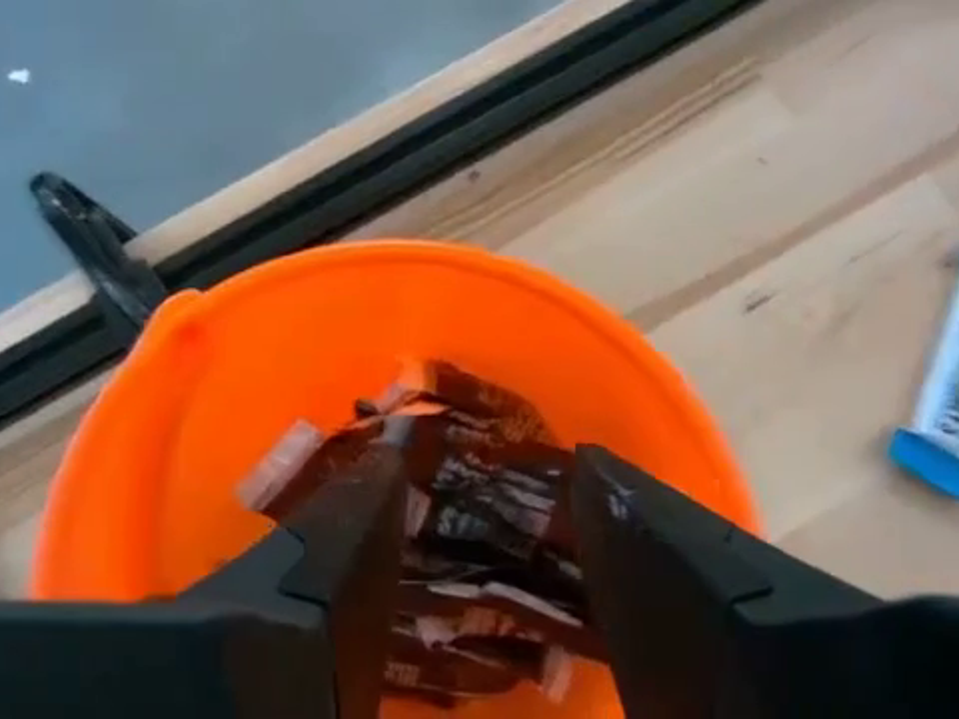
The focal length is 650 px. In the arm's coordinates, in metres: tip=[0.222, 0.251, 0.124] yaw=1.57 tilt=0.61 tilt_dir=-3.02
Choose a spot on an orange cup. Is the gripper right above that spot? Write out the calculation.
Orange cup: pixel (152, 460)
Going straight down, the gripper lands at: (496, 495)
Gap right in the image: about -0.082 m
Gap up in the image: about 0.008 m
Image right, in the arm's axes = (cos(yaw), sin(yaw)) = (cos(1.57), sin(1.57)) = (0.001, 1.000)
Image up, in the arm's axes = (-sin(yaw), cos(yaw)) = (-1.000, 0.001)
Move = gap right * image right + gap up * image up = -0.082 * (0.001, 1.000) + 0.008 * (-1.000, 0.001) = (-0.008, -0.082) m
Goal = tip + move = (0.222, 0.251) + (-0.008, -0.082) = (0.214, 0.169) m
Distance to move = sqrt((-0.008)^2 + (-0.082)^2) = 0.082 m
Lined up (within 0.02 m)? 0.082 >= 0.02, so no
